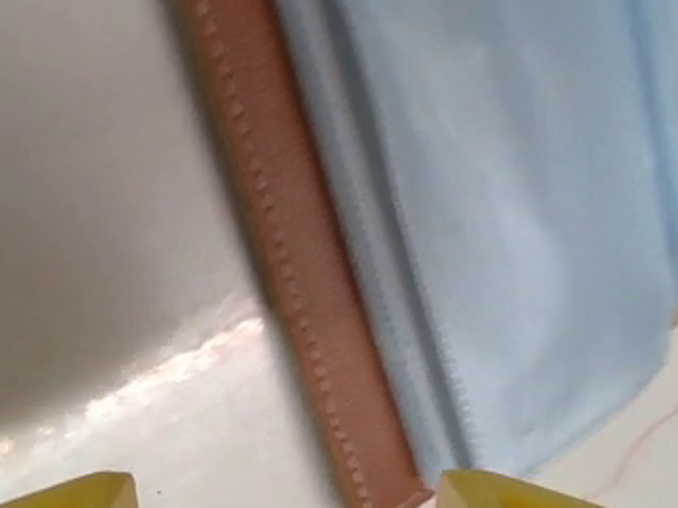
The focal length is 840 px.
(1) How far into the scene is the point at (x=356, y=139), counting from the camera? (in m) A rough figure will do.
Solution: 0.13 meters.
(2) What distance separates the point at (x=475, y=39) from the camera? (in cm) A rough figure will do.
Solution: 14 centimeters.
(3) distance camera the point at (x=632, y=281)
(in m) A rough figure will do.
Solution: 0.17 meters.
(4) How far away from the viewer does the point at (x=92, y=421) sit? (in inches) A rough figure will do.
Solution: 5 inches.
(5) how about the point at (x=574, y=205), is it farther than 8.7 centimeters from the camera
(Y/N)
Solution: Y.
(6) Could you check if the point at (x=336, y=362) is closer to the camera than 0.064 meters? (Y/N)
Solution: N.
